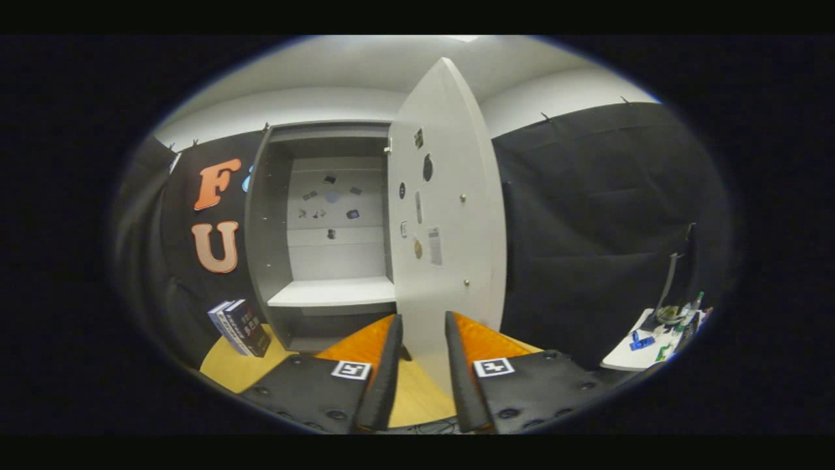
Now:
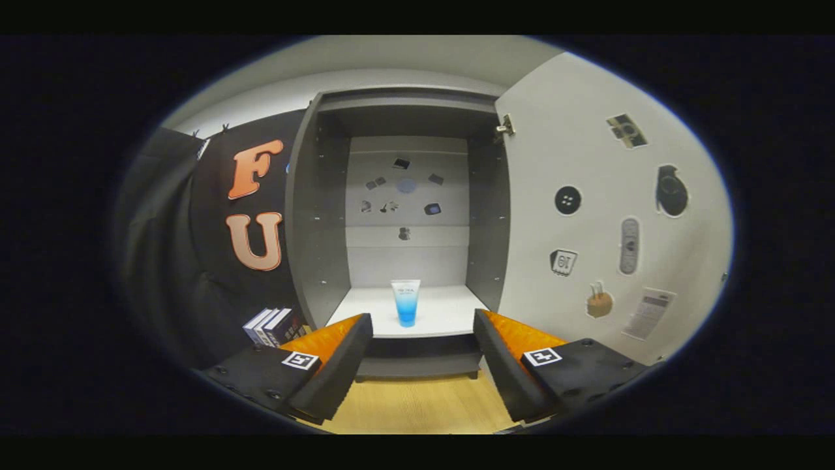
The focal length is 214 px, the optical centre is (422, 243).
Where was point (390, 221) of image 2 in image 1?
[320, 225]
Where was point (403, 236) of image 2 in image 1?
[330, 236]
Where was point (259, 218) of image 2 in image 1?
[220, 226]
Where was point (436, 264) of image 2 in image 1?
[358, 258]
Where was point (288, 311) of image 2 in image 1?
[243, 300]
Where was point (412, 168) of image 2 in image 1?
[338, 182]
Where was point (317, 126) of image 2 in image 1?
[267, 154]
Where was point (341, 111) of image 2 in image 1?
[286, 142]
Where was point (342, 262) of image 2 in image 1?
[284, 257]
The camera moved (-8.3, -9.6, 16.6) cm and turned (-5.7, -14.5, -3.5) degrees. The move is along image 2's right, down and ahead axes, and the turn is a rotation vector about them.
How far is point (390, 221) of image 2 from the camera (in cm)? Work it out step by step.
In image 1: (320, 225)
Lens distortion: too large to triangulate
Estimated depth: about 62.2 cm
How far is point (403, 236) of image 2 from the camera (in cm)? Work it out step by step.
In image 1: (330, 236)
Lens distortion: small
Without the rotation = (330, 236) rotated by (5.7, 14.5, 3.5) degrees = (390, 212)
Shift in y = 212 - 236 = -24 px
Pixels from centre = 212 - 243 = -31 px
Depth = (focal length * move down - pixels from centre * move ahead) / shift = (214 * (-9.6) - (-31) * 16.6) / (-24) = (-2054.4 - (-514.6)) / (-24) = -1539.8 / (-24) = 64.2 cm
